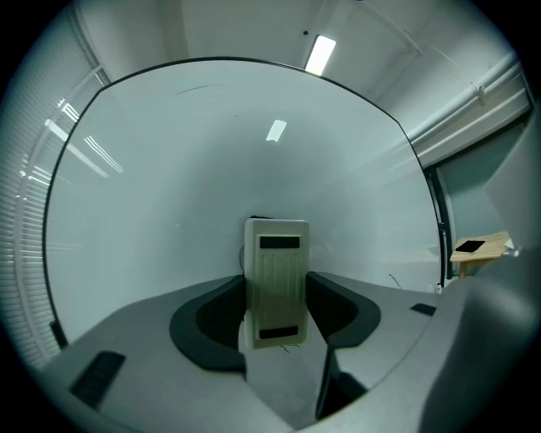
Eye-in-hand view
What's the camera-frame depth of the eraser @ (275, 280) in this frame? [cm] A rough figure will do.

9

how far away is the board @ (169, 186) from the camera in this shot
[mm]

104

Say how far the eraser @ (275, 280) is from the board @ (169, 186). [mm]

131

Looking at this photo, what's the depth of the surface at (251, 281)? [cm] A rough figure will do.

9

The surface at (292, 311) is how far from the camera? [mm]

87

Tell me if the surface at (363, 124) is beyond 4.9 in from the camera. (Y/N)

Y

